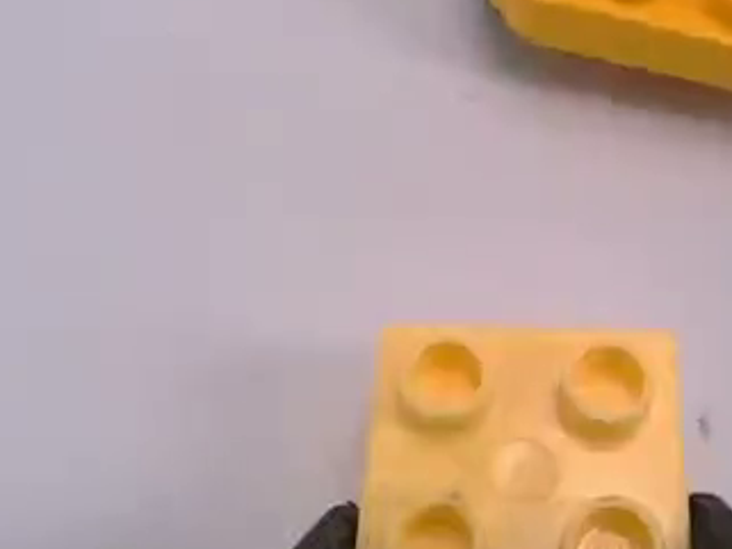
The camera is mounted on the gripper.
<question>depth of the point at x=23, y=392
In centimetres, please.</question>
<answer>about 12.0 cm</answer>
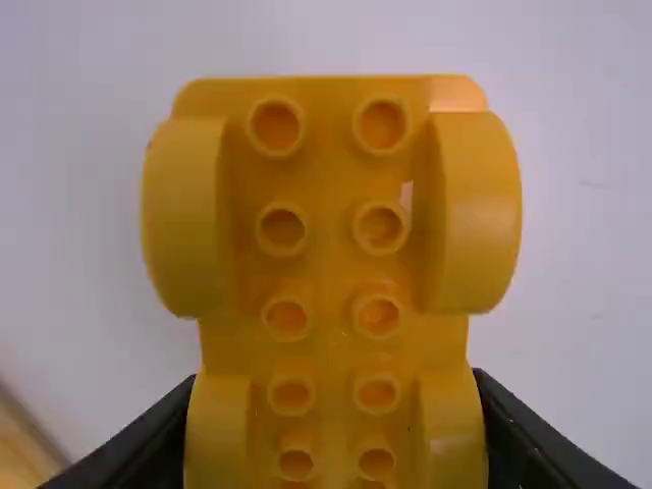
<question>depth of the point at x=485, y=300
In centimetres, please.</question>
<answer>about 6.8 cm</answer>
